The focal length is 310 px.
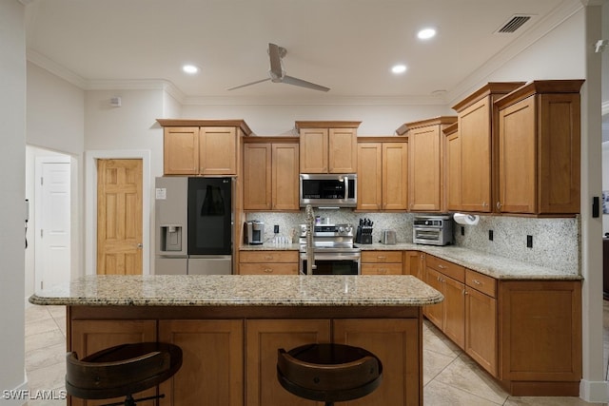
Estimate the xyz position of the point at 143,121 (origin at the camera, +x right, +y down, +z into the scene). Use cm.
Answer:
(-207, -105, 396)

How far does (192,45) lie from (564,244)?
374cm

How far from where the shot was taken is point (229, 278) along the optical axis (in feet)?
6.68

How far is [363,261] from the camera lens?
13.0 feet

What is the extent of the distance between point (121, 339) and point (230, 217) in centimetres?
209

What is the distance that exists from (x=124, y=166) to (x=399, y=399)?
410 centimetres

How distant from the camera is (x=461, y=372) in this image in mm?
2732

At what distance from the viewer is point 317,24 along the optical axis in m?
2.71

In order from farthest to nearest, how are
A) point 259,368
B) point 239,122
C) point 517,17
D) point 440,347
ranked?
point 239,122 → point 440,347 → point 517,17 → point 259,368

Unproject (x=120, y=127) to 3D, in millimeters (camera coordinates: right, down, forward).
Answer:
(-2357, -962, 3955)

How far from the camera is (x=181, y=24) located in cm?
272

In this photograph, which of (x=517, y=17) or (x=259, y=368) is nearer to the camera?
(x=259, y=368)

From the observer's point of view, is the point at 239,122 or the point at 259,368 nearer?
the point at 259,368

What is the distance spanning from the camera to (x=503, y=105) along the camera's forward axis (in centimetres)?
266

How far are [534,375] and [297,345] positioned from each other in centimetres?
198

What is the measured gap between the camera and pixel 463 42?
302 cm

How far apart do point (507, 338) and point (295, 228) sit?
9.36 feet

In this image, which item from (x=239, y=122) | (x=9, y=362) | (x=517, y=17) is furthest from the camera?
(x=239, y=122)

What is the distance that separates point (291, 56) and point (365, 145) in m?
1.63

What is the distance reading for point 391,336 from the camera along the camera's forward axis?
65.7 inches

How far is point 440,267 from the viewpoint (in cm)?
333

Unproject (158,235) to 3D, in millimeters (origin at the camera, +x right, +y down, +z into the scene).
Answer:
(-1737, 385, 3674)
